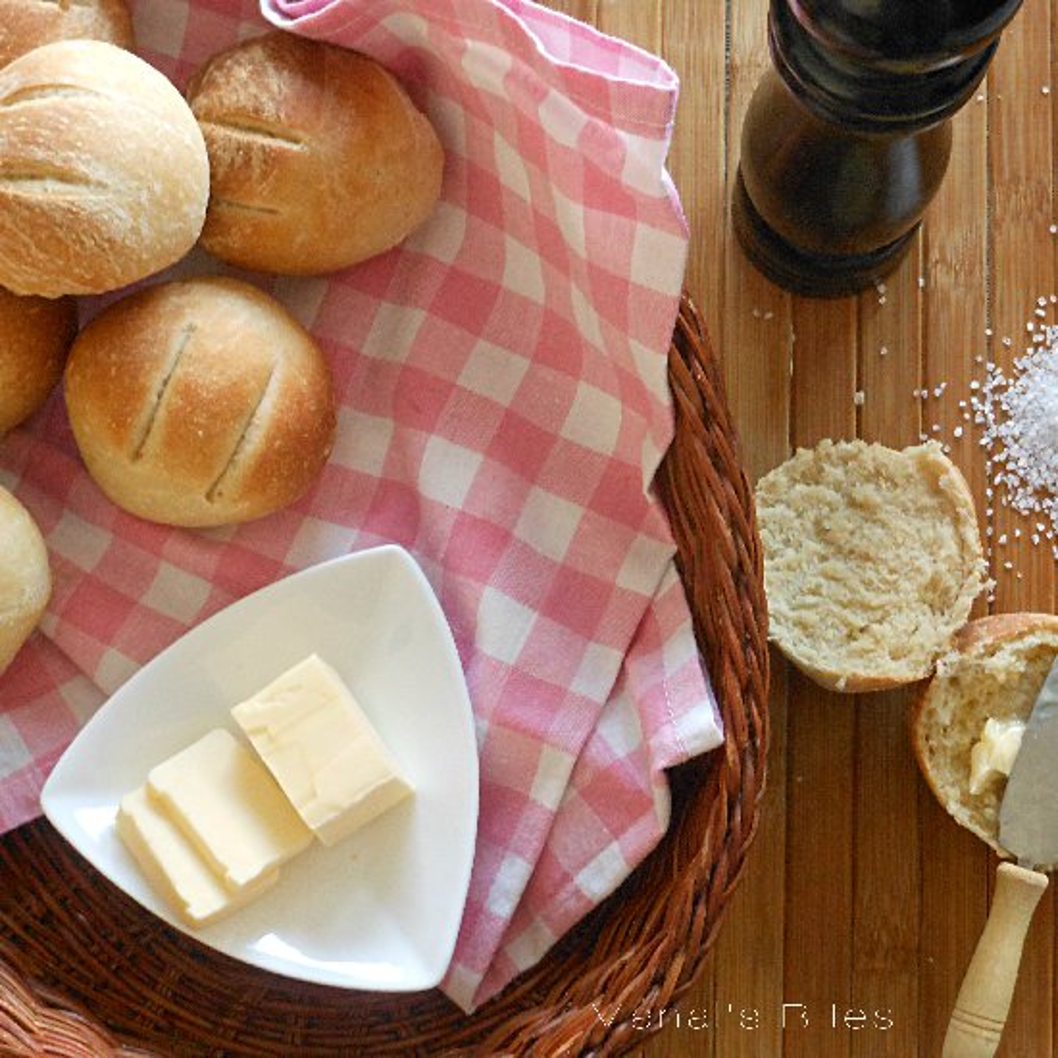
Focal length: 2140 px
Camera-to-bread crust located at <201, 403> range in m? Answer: About 0.565 m
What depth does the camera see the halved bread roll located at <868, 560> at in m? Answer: About 0.615 m
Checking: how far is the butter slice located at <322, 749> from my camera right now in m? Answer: About 0.581 m
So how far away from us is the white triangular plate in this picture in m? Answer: About 0.596 m
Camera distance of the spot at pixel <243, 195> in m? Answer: About 0.571 m
